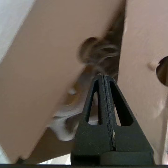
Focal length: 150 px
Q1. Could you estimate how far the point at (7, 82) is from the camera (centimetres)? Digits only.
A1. 20.6

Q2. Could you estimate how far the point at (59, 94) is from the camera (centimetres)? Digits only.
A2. 15.3

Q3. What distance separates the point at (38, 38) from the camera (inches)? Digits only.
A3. 7.5

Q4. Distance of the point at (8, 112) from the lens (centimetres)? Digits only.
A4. 19.1

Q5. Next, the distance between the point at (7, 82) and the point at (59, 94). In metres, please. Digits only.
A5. 0.094

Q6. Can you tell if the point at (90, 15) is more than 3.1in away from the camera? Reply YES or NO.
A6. YES

